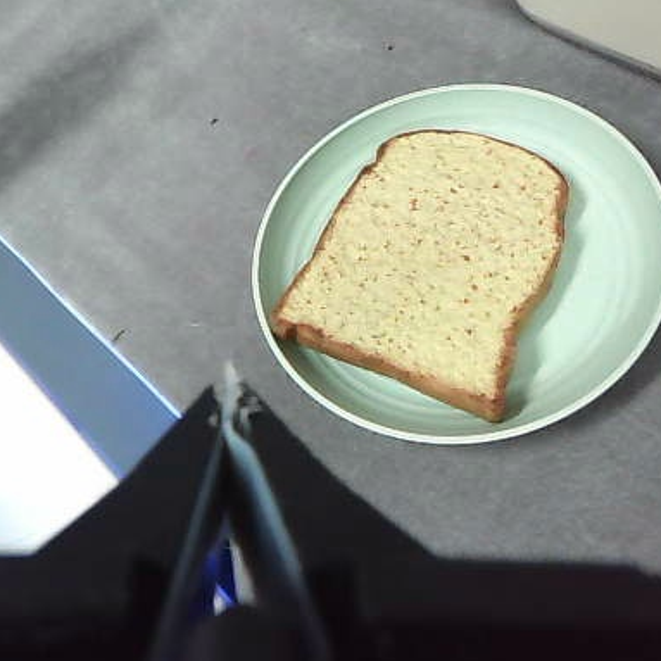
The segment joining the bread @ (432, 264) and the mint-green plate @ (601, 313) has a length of 3.1 inches.
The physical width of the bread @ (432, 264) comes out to 4.3 inches.
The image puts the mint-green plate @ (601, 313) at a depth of 14.1 inches.
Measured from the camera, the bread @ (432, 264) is 15.0 inches away.
